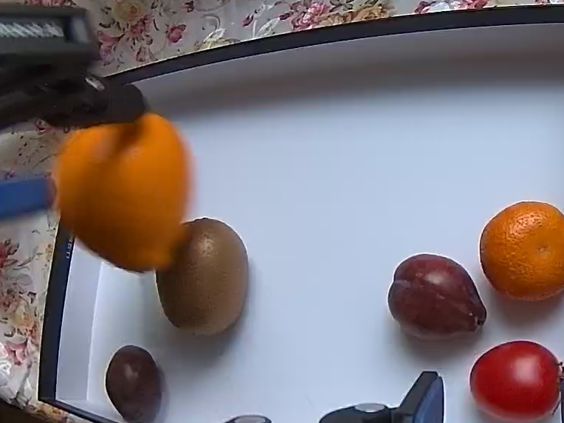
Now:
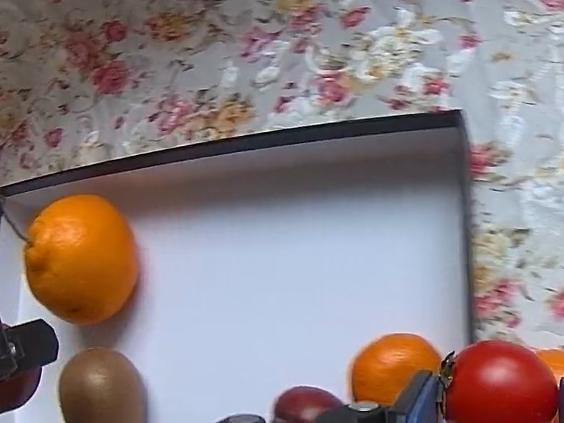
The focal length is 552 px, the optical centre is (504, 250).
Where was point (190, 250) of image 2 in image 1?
[318, 130]
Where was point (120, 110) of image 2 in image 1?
[250, 10]
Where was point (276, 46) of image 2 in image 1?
out of view
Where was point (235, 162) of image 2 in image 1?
[378, 46]
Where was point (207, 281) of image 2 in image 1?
[333, 158]
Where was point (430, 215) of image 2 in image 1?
out of view
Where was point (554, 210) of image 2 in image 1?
out of view
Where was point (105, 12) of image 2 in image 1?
out of view
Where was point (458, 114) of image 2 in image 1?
out of view
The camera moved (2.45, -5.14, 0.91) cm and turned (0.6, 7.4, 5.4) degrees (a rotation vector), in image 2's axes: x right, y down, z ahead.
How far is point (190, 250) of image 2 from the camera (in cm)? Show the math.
Same point in image 1: (318, 130)
Lens distortion: too large to triangulate
Depth ≈ 26.1 cm
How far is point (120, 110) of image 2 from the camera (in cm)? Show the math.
Same point in image 1: (250, 10)
Lens distortion: too large to triangulate
Depth ≈ 29.8 cm
